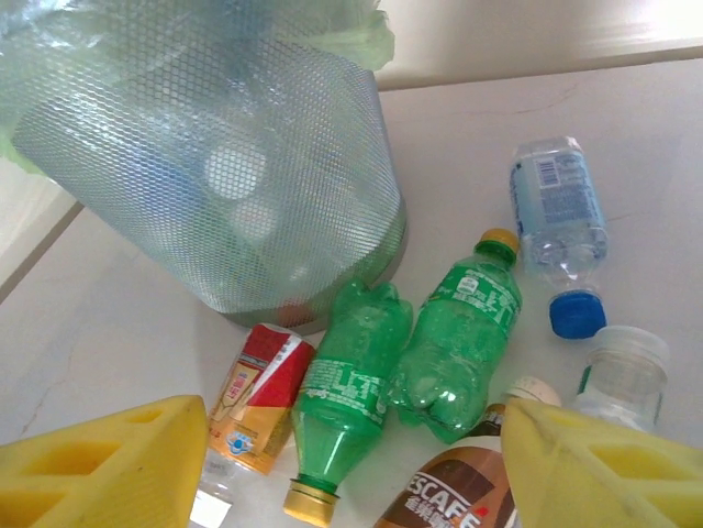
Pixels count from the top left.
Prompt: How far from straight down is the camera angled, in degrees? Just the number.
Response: 43

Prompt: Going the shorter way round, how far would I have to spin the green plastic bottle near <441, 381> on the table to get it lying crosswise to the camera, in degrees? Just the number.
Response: 62

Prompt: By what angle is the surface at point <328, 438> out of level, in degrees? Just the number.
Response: 26

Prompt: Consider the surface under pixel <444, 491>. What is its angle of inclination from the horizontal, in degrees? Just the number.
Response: 17

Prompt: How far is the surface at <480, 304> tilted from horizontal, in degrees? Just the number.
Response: 31

